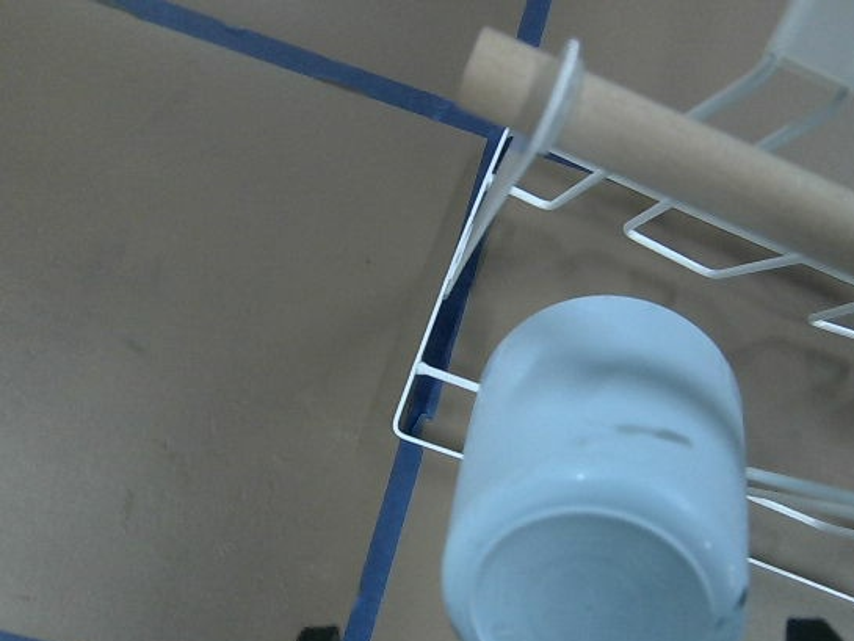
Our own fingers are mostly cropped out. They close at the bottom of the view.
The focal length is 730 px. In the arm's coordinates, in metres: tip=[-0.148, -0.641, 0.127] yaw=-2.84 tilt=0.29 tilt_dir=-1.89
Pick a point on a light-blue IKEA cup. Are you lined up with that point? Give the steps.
Light-blue IKEA cup: pixel (604, 519)
Spot straight below the gripper: (558, 638)
Error right in the image ≈ -0.001 m
Error up in the image ≈ 0.028 m
Image right, in the arm's axes = (cos(yaw), sin(yaw)) = (cos(-2.84), sin(-2.84)) = (-0.955, -0.297)
Image up, in the arm's axes = (-sin(yaw), cos(yaw)) = (0.297, -0.955)
Move = error right · image right + error up · image up = -0.001 · (-0.955, -0.297) + 0.028 · (0.297, -0.955) = (0.009, -0.026) m
Goal = tip + move = (-0.148, -0.641) + (0.009, -0.026) = (-0.139, -0.667) m
Distance to move = √(0.009² + (-0.026)²) = 0.028 m
Lined up (within 0.02 m)? 0.028 ≥ 0.02, so no
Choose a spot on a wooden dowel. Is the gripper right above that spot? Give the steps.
Wooden dowel: pixel (754, 157)
Spot straight below the gripper: (558, 638)
Error right in the image ≈ 0.022 m
Error up in the image ≈ 0.087 m
Image right, in the arm's axes = (cos(yaw), sin(yaw)) = (cos(-2.84), sin(-2.84)) = (-0.955, -0.297)
Image up, in the arm's axes = (-sin(yaw), cos(yaw)) = (0.297, -0.955)
Move = error right · image right + error up · image up = 0.022 · (-0.955, -0.297) + 0.087 · (0.297, -0.955) = (0.005, -0.090) m
Goal = tip + move = (-0.148, -0.641) + (0.005, -0.090) = (-0.143, -0.731) m
Distance to move = √(0.005² + (-0.090)²) = 0.090 m
Lined up (within 0.02 m)? 0.090 ≥ 0.02, so no
